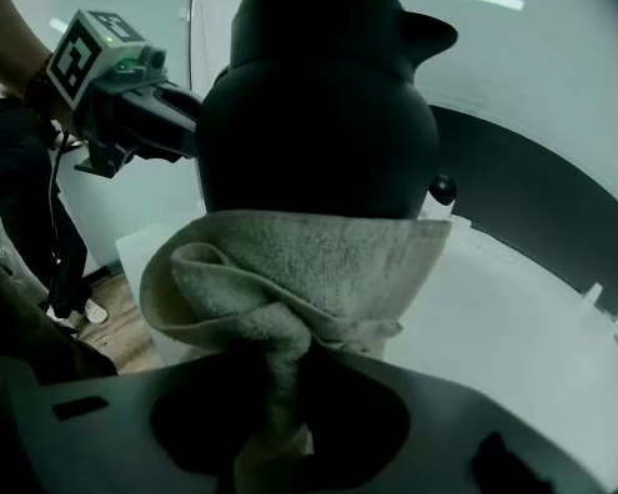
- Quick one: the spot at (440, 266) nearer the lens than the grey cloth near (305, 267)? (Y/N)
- N
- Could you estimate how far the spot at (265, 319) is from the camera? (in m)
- Around 0.083 m.
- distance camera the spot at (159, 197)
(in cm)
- Maybe 127.1 cm.
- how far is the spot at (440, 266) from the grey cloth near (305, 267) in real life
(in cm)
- Around 27.7 cm, point to point.
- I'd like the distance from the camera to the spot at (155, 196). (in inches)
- It's roughly 49.0 in from the lens.
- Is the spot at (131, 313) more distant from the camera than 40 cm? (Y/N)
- Y
